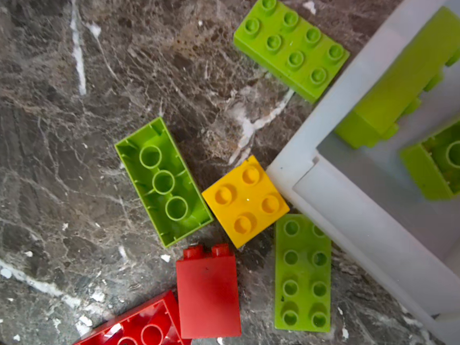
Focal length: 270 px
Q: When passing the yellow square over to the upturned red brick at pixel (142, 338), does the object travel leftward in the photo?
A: yes
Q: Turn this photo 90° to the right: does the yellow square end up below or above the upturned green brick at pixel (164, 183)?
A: below
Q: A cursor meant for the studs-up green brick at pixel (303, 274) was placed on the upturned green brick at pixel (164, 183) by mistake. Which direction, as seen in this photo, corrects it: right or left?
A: right
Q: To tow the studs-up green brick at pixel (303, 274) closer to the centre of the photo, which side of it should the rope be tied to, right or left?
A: left
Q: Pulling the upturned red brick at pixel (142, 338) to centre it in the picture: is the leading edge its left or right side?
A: right
